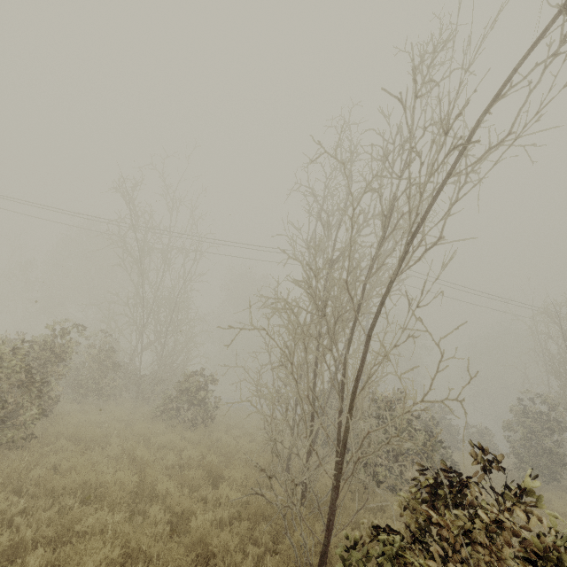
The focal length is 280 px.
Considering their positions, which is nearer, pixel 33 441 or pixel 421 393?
pixel 33 441

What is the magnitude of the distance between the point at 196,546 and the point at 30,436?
6.62m

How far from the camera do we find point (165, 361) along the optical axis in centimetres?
1841

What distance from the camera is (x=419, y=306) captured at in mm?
3596

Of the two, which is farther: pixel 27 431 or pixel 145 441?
pixel 145 441

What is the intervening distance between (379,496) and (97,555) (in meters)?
7.67

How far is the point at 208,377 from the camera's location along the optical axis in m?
14.2

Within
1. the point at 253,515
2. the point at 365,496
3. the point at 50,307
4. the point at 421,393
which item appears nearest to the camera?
the point at 253,515

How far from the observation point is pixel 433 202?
3.89 metres

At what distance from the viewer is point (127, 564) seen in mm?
3947

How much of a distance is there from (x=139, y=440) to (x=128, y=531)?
6.51 m

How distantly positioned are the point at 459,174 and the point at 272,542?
752 cm

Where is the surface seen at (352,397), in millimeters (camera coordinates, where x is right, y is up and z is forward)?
(1089, -1805, 4496)

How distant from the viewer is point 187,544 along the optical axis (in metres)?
4.46

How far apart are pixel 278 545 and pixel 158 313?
15.5m

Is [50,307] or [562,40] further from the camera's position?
[50,307]

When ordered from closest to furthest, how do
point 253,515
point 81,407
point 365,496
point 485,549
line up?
point 485,549 → point 253,515 → point 365,496 → point 81,407

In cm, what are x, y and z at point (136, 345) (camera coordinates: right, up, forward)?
(-915, -390, 1769)

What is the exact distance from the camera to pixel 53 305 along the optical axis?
32.7m

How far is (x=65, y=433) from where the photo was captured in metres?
8.89

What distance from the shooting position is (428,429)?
44.9 ft
